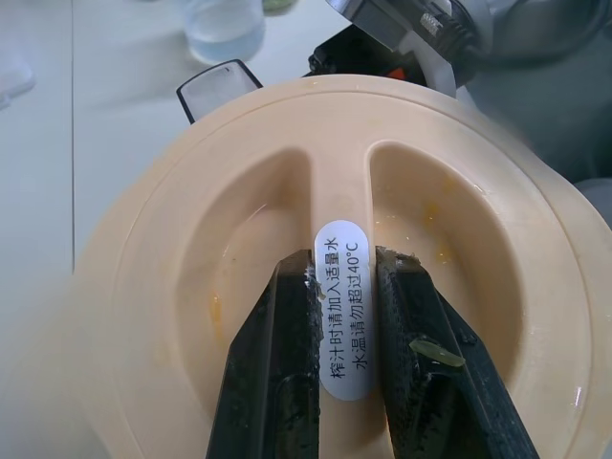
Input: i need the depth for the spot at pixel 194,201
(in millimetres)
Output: 109 millimetres
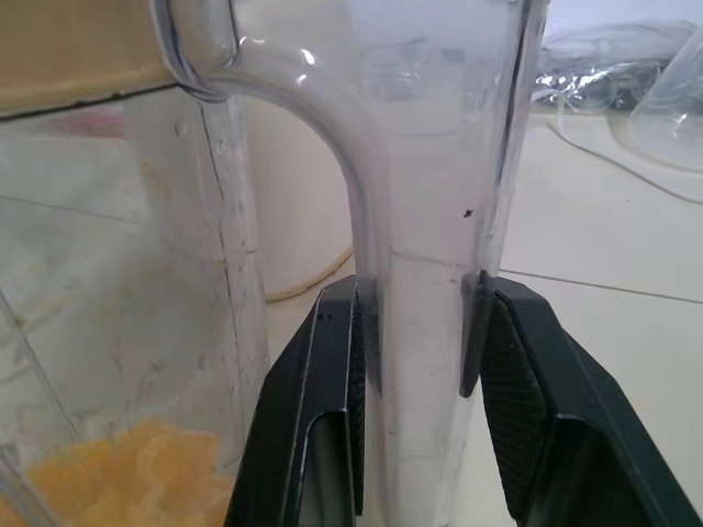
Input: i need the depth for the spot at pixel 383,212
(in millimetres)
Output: 77 millimetres
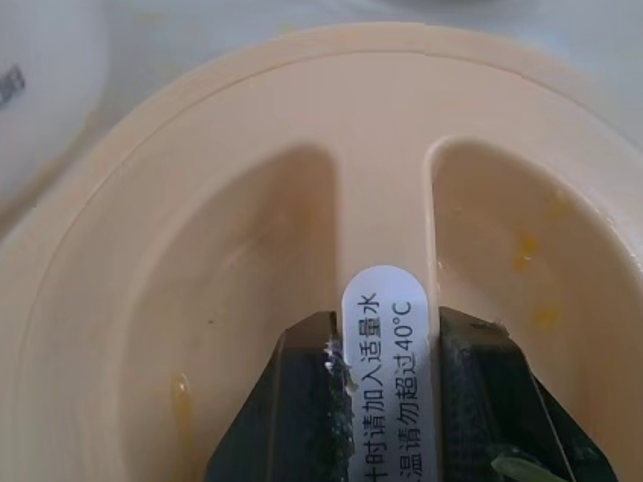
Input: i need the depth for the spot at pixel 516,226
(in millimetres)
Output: 119 millimetres
